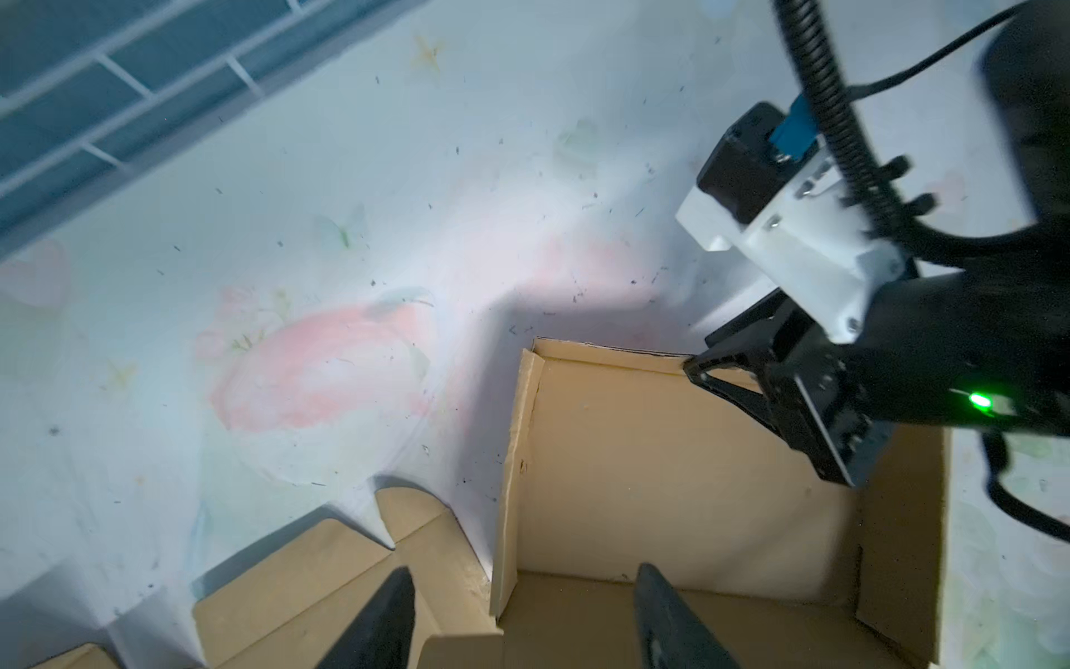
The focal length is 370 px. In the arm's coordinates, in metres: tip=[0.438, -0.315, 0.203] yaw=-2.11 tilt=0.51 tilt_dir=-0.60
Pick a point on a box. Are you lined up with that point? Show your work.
Box: at (644, 472)
Spot straight below the gripper: (507, 449)
Gap right in the picture: about 0.104 m
Gap up in the picture: about -0.017 m
Picture right, in the arm's axes = (cos(yaw), sin(yaw)) = (cos(-2.11), sin(-2.11)) = (-0.513, -0.858)
Picture up, in the arm's axes = (-sin(yaw), cos(yaw)) = (0.858, -0.513)
Move = gap right * picture right + gap up * picture up = 0.104 * (-0.513, -0.858) + (-0.017) * (0.858, -0.513) = (-0.068, -0.081) m
Goal = tip + move = (0.438, -0.315) + (-0.068, -0.081) = (0.370, -0.396) m
Distance to move = sqrt((-0.068)^2 + (-0.081)^2) = 0.106 m
Lined up (within 0.02 m)? 0.106 >= 0.02, so no
